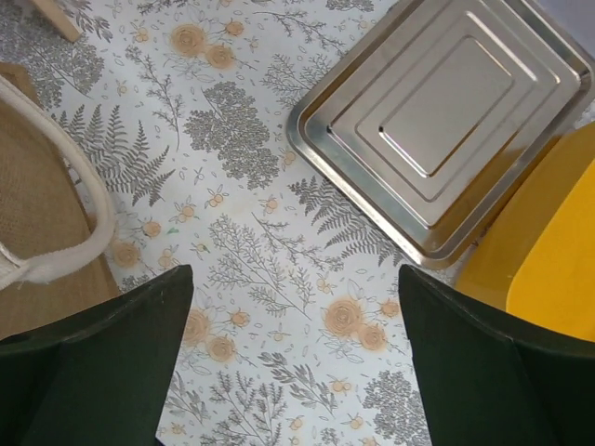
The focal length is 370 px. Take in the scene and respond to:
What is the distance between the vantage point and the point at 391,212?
430 millimetres

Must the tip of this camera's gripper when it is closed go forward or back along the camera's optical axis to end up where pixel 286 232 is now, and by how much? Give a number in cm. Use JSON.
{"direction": "forward", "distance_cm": 26.8}

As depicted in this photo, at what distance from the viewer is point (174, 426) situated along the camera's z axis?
0.39 meters

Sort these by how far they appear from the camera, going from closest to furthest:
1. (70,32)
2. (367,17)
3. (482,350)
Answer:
(482,350) → (70,32) → (367,17)

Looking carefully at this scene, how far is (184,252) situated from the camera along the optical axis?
1.328 feet

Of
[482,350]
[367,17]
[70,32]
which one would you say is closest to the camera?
[482,350]

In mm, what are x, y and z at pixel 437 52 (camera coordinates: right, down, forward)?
(173, -216, 448)

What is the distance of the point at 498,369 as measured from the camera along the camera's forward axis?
0.245 feet

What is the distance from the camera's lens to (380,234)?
0.43 meters

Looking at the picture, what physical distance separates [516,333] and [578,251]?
47.6 centimetres

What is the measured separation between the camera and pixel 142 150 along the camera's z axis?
40.7 centimetres

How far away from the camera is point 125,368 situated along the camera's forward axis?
0.09 m

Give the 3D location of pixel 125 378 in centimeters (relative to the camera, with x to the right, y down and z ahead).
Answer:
(-4.4, 3.9, 9.3)

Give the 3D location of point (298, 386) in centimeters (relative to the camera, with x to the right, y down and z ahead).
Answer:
(0.1, 17.9, 40.9)

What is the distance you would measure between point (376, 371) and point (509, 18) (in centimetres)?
47.2

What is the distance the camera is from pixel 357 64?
0.43 metres

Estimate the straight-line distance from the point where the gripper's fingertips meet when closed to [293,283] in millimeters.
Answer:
270

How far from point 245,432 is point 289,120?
35.5 centimetres

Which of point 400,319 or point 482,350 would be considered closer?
point 482,350

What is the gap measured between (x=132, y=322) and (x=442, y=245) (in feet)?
1.32

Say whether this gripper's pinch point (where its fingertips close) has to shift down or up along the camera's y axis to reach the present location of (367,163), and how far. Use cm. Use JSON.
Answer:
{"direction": "up", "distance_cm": 9.5}

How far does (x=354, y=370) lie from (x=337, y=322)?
58mm

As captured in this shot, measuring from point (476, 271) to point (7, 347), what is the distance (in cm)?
40.7

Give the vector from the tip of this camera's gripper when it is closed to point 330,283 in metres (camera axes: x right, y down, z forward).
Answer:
(0.039, 0.046, 0.270)

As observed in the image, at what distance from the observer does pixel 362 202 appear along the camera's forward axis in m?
0.42

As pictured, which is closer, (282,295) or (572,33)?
(282,295)

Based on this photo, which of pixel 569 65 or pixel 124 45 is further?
pixel 569 65
